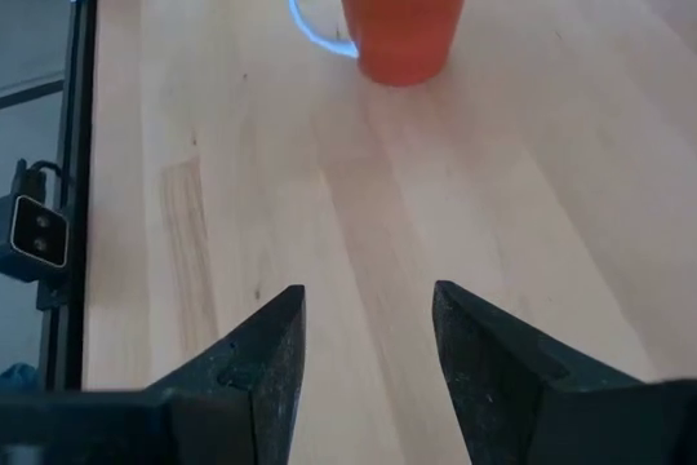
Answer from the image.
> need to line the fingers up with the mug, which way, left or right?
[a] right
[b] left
a
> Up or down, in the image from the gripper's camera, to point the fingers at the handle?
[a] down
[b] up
b
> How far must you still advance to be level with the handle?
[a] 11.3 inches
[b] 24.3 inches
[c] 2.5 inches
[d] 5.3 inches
a
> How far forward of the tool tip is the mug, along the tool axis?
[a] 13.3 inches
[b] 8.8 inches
b
